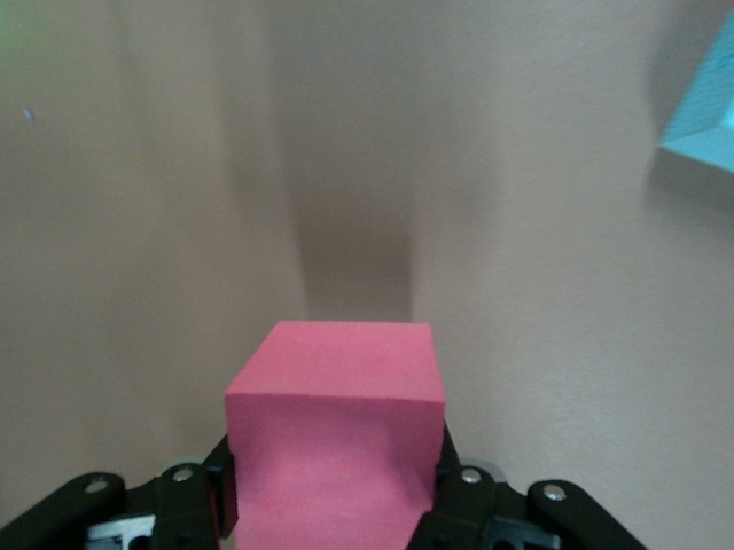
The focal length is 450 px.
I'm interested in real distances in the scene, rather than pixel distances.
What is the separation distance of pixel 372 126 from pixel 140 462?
0.942 ft

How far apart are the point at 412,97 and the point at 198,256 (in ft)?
0.53

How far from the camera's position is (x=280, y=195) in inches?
10.20

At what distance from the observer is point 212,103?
260mm

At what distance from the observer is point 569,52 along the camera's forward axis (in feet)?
0.69

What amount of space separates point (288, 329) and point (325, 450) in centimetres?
5.9

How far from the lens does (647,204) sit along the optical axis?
0.701 feet

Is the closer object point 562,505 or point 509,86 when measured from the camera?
point 562,505

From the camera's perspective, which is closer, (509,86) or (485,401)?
(509,86)

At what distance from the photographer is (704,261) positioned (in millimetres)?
212

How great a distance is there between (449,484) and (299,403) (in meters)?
0.04

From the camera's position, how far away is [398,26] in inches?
8.93

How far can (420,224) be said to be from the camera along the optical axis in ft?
0.80

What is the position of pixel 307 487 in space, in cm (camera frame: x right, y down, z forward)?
(-1.7, 5.8, 12.3)

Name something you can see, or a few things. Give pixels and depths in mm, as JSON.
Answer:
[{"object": "pink-red foam cube", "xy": [335, 440], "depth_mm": 120}]

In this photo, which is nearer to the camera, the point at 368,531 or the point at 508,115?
the point at 368,531

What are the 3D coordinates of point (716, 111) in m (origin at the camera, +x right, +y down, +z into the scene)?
(0.130, -0.063, 0.165)

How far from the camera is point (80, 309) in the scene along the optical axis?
31.1cm
